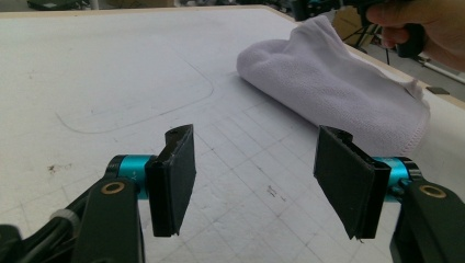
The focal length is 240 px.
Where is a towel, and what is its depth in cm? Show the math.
Position in the image: (303, 68)
Edge pixels: (271, 39), (421, 135)
Size in the image = sqrt((421 - 271)^2 + (135 - 39)^2) = 178 px
Actual size ≈ 17.6 cm
Distance = focal length * actual size / size in the image = 240 * 17.6 / 178 = 23.7 cm
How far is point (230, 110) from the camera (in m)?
0.24
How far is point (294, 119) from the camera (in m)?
0.25
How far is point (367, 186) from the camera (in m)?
0.07
